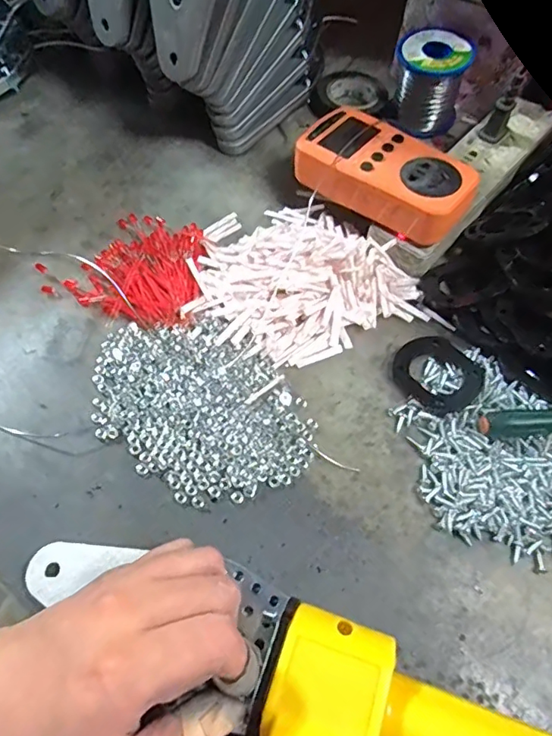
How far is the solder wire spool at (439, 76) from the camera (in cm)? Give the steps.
Edges: (432, 27), (432, 138)
True size ≈ 10.2 cm
Size in the image = 138 - 27 = 111 px
Focal length ≈ 510 px
Depth = focal length · true size / size in the image = 510 · 10.2 / 111 = 46.9 cm
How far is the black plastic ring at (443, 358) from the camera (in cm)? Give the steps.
Edges: (401, 347), (471, 403)
True size ≈ 6.1 cm
Size in the image = √((471 - 401)² + (403 - 347)²) = 90 px
Depth = focal length · true size / size in the image = 510 · 6.1 / 90 = 34.6 cm
